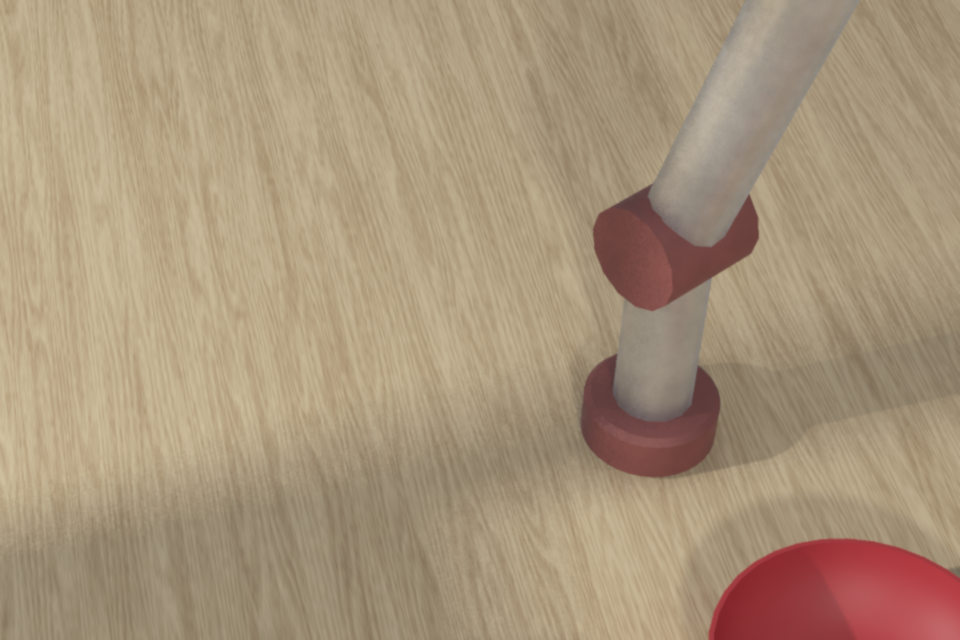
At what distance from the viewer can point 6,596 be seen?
1173mm

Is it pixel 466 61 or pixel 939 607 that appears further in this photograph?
pixel 466 61

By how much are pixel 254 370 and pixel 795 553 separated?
1.225 feet

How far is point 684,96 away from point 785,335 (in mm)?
261

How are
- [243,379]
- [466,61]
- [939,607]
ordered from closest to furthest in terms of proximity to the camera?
[939,607]
[243,379]
[466,61]

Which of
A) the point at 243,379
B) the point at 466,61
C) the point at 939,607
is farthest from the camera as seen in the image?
the point at 466,61

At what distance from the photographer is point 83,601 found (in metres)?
1.17

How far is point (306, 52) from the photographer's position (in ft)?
5.11

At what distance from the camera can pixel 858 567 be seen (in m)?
1.17

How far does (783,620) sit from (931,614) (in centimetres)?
8.4

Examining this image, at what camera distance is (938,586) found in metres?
1.16

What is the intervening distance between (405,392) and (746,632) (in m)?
0.28

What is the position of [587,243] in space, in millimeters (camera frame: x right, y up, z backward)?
(75, 53, -1414)

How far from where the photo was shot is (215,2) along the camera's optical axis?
1600mm

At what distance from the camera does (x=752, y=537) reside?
4.030 feet

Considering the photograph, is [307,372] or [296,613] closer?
[296,613]

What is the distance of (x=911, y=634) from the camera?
1.16m

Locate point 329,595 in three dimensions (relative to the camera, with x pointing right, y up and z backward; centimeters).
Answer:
(-8.8, -16.1, -118.3)

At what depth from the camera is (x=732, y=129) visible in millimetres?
1055

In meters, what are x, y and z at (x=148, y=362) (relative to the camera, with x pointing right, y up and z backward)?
(-0.214, -0.027, -1.313)

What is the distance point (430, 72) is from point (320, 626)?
20.84 inches

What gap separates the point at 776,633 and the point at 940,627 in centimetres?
9.3
